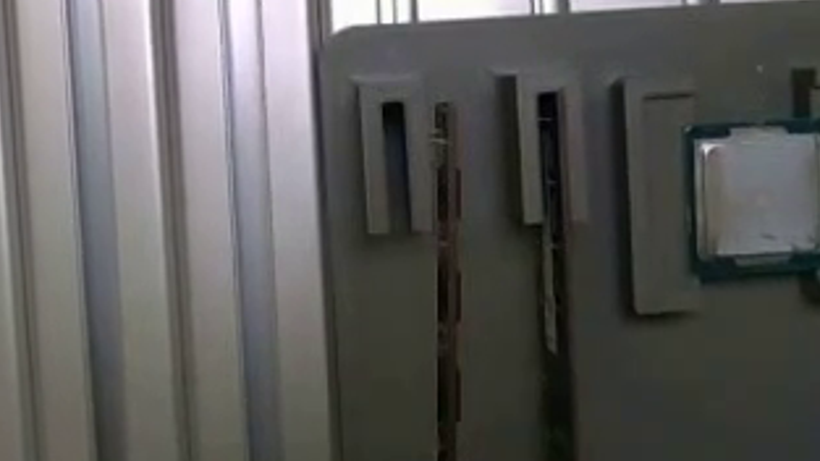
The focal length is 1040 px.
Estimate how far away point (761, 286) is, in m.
0.257
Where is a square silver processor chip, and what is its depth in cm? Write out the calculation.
Pixel: (763, 184)
Opposite edges: (757, 126), (763, 262)
Apparent span = √((763 − 757)² + (262 − 126)²) = 136 px
Actual span ≈ 3.3 cm
Depth = focal length × actual span / apparent span = 1040 × 3.3 / 136 = 25.2 cm
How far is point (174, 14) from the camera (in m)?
0.257
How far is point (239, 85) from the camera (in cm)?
25.9
